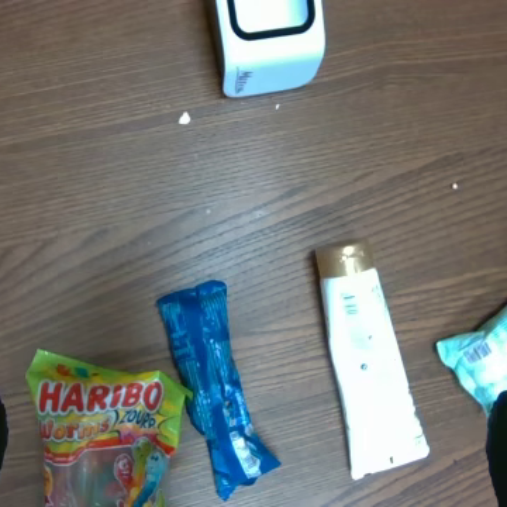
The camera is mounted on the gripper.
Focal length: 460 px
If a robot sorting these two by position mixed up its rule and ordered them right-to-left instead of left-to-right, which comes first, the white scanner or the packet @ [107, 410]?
the white scanner

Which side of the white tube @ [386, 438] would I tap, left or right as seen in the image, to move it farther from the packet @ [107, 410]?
left

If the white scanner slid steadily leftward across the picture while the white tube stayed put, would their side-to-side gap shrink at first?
no

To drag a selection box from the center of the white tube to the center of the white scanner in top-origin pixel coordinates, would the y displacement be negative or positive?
negative

